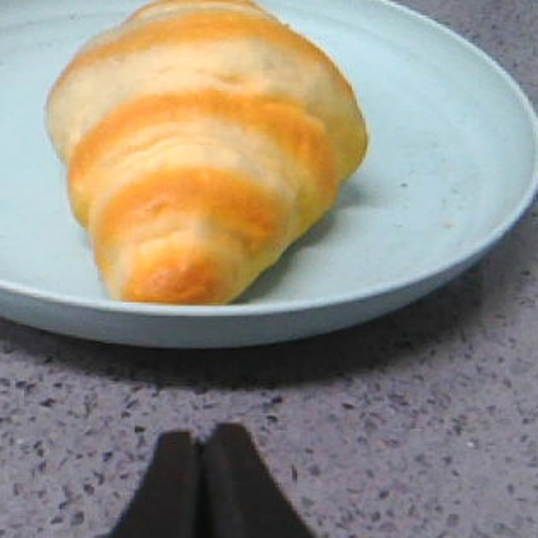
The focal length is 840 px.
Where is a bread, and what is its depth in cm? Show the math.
Location: (207, 132)
Edge pixels: (91, 238), (300, 36)
Apparent size = √((300 - 91)² + (238 - 36)²) = 291 px
True size ≈ 7.2 cm
Distance = focal length × true size / apparent size = 840 × 7.2 / 291 = 20.8 cm
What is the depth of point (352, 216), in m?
0.23
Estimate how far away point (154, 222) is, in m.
0.18
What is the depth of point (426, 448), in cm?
17.4
